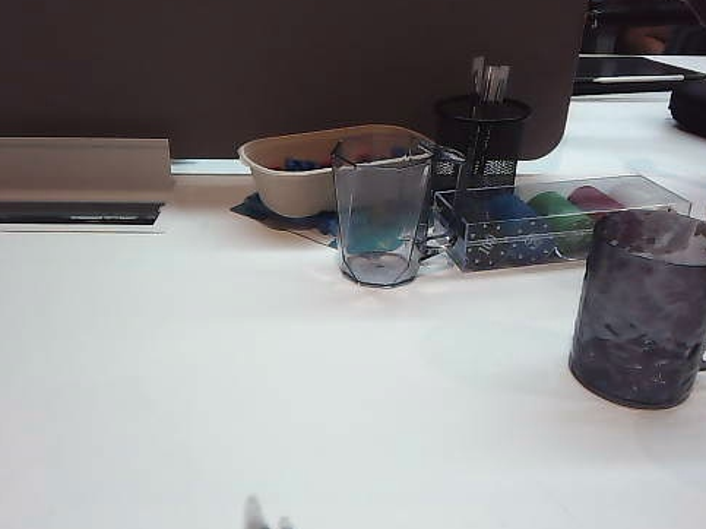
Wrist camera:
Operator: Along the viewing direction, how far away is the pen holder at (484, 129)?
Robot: 62.4 centimeters
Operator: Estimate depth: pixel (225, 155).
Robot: 72.1 centimeters
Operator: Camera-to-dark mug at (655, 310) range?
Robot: 37.3 centimeters
